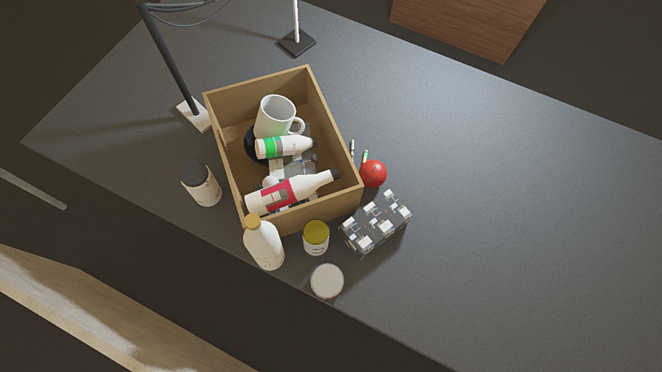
### Could you estimate how far the bottle at pixel <283, 145> is from the camera?
approx. 92.0 centimeters

### What depth does the camera see the jar at pixel <200, 183> at?
approx. 89.0 centimeters

### In three-dimensional space, how far apart are the box at pixel <374, 224> and the bottle at pixel <283, 145>?
approx. 30.9 centimeters

### Could you work out the distance between the jar at pixel <200, 183> and the spot at pixel <352, 121>?
approx. 50.7 centimeters

### What depth would a depth sensor at the camera report for the spot at pixel <219, 137>?
approx. 91.2 centimeters

### Depth estimate for the spot at pixel <116, 187>, please.
approx. 103.0 centimeters

